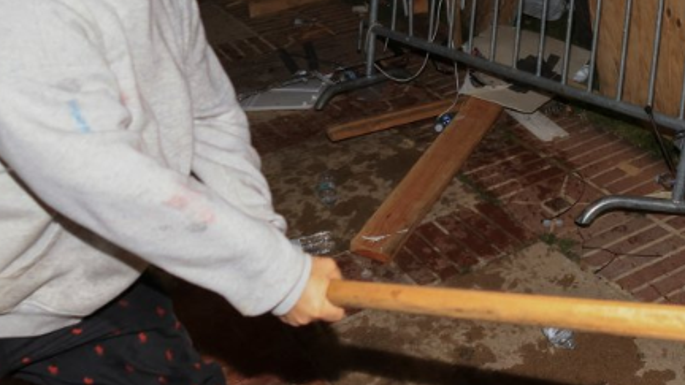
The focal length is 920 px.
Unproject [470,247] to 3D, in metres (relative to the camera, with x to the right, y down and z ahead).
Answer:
(0.58, 0.25, 4.25)

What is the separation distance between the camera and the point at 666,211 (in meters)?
4.31

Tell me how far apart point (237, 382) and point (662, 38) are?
2984 millimetres

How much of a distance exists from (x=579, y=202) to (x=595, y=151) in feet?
1.95

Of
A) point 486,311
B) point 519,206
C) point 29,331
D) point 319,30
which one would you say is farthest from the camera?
point 319,30

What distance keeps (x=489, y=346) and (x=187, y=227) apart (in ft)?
6.86

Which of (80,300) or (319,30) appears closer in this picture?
(80,300)

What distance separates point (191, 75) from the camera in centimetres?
224

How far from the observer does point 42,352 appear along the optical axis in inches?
84.6

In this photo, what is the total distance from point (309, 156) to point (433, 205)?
2.95 ft

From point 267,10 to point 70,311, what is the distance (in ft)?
18.7

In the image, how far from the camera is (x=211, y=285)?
1848 mm

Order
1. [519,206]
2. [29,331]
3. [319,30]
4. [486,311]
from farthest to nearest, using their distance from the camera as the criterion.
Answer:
[319,30] → [519,206] → [29,331] → [486,311]

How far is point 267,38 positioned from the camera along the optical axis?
7.00 meters

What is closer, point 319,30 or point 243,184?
point 243,184

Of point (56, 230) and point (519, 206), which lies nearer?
point (56, 230)

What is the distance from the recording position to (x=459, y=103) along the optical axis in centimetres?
557

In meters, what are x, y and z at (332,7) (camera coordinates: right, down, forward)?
(-0.09, -1.55, 7.63)

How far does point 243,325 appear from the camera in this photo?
3806 mm

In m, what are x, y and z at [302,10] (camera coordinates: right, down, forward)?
(-0.33, -1.51, 7.55)

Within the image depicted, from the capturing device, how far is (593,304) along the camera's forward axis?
1650 millimetres

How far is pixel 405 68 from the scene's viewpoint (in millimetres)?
6191

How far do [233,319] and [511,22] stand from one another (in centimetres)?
344
